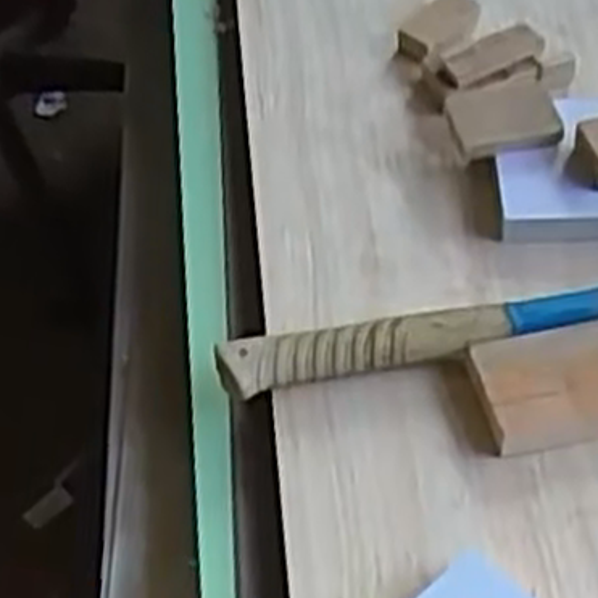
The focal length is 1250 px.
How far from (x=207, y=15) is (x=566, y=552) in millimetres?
478

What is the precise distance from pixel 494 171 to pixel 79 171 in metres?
1.273

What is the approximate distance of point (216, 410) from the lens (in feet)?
2.177

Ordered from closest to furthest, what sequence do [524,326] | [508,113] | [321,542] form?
1. [321,542]
2. [524,326]
3. [508,113]

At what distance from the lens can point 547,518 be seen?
59.0 centimetres

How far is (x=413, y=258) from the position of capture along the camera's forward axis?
709 mm

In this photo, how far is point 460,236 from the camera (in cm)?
71.9

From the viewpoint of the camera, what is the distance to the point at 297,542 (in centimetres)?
58.6

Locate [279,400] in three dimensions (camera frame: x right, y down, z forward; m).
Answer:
(-0.010, 0.052, 0.636)

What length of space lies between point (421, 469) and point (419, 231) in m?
0.168

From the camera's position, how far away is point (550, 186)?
723 millimetres

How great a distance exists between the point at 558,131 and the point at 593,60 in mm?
102

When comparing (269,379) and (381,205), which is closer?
(269,379)

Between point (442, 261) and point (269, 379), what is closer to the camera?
point (269, 379)

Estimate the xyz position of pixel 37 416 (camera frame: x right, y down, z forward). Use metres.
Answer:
(-0.321, 0.146, 1.558)

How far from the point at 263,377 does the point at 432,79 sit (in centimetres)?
25.3

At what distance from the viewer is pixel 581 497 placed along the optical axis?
1.959ft

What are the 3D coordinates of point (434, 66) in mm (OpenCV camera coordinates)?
(85, -145, 796)

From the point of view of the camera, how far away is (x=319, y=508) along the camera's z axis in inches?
23.48

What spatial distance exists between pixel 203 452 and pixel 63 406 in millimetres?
900

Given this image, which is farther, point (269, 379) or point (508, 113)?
point (508, 113)

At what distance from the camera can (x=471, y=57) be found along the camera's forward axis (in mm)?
788

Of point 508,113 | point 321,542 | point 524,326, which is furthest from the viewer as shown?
point 508,113
